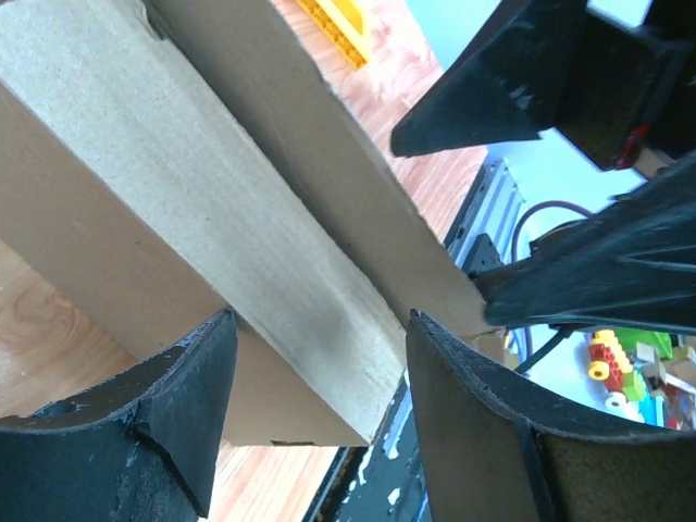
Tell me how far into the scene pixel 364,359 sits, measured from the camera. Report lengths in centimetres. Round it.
Pixel 364,359 sits about 18 centimetres away.
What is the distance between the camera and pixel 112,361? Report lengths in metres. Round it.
Around 0.20 metres.
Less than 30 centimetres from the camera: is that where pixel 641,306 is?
yes
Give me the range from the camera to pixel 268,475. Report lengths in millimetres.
The depth is 243 millimetres.
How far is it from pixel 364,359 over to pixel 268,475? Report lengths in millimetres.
About 109 millimetres, straight-line.
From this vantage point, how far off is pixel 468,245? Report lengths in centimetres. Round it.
The camera is 52 centimetres from pixel 468,245.
